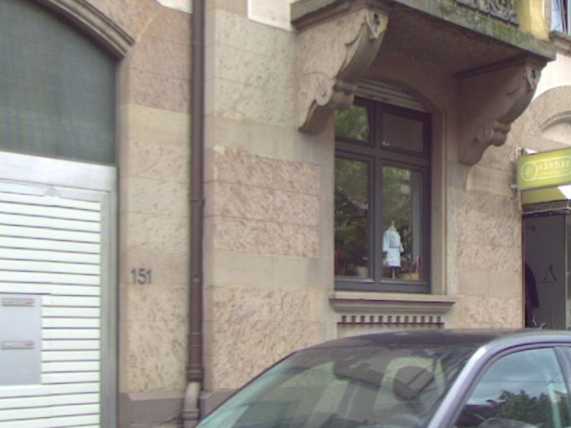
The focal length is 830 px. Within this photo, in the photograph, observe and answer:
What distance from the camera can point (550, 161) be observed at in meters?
9.58

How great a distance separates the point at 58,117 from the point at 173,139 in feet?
3.17

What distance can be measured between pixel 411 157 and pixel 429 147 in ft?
1.05

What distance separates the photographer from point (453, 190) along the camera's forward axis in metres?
9.24

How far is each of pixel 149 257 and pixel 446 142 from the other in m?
3.82

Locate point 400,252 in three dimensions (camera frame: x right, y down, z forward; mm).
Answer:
(1278, 409, 9173)

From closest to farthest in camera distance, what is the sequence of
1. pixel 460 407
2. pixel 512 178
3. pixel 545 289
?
1. pixel 460 407
2. pixel 512 178
3. pixel 545 289

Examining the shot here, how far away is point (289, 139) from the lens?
7765 mm

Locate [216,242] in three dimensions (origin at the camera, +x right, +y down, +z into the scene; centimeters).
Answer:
(-59, 24, 719)

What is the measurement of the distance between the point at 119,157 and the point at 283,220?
1.57 metres

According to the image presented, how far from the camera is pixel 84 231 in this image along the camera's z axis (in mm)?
6837

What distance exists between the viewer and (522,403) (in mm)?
3780

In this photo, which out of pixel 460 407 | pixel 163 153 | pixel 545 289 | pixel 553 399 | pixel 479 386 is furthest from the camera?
pixel 545 289

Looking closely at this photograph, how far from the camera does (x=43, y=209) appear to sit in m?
6.65

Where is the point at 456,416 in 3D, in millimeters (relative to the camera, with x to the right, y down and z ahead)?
(1071, 1221, 5087)

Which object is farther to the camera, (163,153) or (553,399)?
(163,153)

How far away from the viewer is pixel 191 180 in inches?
289

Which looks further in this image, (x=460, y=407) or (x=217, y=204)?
(x=217, y=204)

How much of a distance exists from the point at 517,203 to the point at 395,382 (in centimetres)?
588

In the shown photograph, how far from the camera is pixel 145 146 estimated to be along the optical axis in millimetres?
7111

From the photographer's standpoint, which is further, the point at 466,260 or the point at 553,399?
the point at 466,260

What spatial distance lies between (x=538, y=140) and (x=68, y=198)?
21.1 ft

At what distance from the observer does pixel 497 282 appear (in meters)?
9.61
